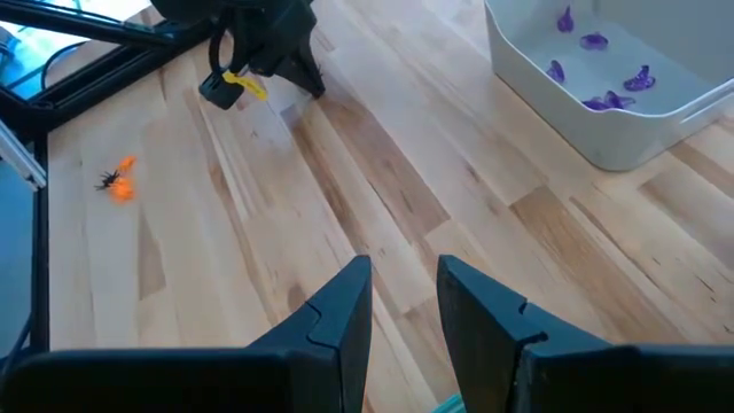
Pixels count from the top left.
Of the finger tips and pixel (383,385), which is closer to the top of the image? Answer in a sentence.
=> The finger tips are closer to the top edge than pixel (383,385).
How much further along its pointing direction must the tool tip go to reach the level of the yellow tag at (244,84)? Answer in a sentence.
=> In the pointing direction, the distance still to close between the jaws and the yellow tag at (244,84) is 294 millimetres.
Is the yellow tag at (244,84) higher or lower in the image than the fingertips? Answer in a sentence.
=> The yellow tag at (244,84) is higher in the image.
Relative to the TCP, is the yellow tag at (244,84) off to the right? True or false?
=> False
